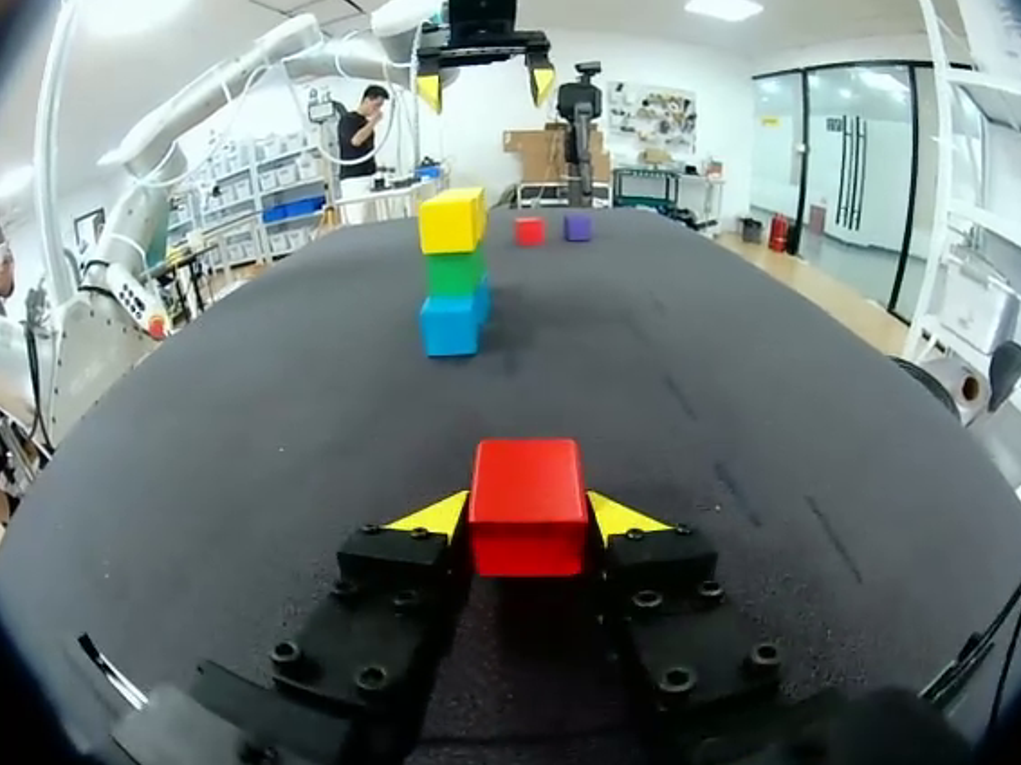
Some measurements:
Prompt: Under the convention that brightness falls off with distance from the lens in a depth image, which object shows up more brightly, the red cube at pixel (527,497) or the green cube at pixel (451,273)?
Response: The red cube.

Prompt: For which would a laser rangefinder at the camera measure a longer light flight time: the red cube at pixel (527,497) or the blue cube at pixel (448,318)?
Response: The blue cube.

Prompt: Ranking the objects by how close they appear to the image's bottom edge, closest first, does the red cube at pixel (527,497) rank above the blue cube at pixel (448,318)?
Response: Yes.

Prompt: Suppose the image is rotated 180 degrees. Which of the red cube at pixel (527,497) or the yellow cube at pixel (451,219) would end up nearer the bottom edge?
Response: The yellow cube.

